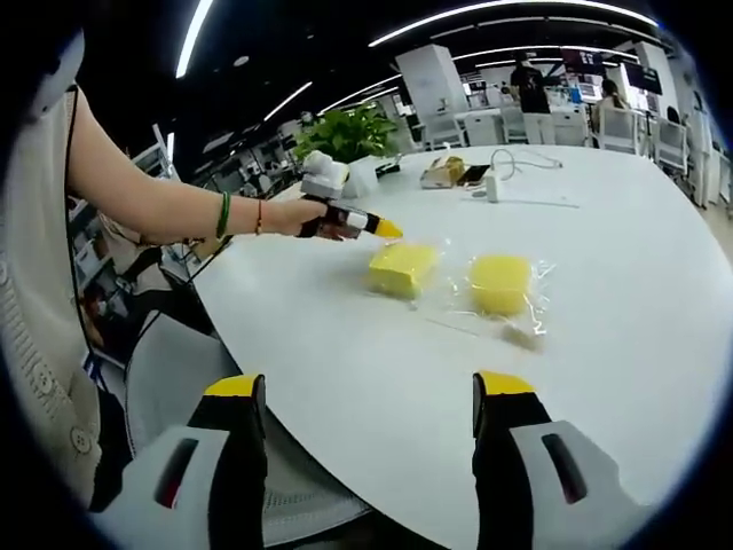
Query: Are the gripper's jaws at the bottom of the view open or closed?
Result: Open, with a wide gap.
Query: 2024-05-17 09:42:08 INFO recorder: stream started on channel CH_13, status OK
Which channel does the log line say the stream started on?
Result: CH_13
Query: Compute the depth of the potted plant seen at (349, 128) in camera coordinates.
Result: 27.4 inches.
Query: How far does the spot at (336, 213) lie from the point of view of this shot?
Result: 15.0 inches.
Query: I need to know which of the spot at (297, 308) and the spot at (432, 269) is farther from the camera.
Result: The spot at (297, 308).
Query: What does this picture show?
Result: A fisheye view of an office with a white table holding yellow blocks in clear wrapping, a person's arm reaching in from the left with a yellow-tipped tool, and gripper jaws at the bottom.
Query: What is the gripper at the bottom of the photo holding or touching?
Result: It isn't holding or touching anything.
